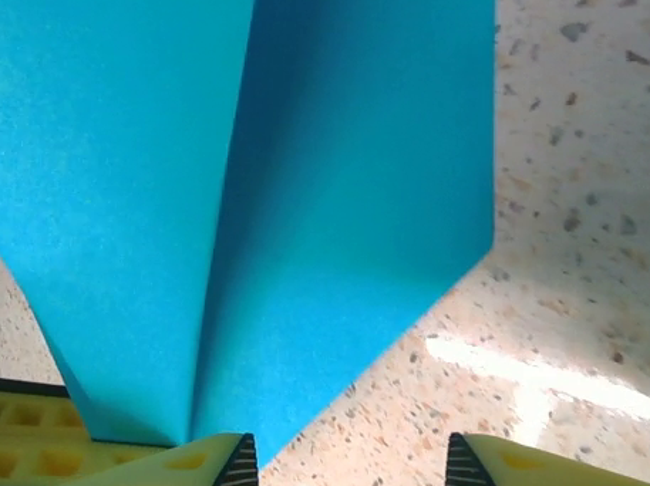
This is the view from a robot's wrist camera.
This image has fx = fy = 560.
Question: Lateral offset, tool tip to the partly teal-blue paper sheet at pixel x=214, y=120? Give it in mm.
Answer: 26 mm to the left

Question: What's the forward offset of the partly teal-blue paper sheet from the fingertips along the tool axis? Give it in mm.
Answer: 39 mm

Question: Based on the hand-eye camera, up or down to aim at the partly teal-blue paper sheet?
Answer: up

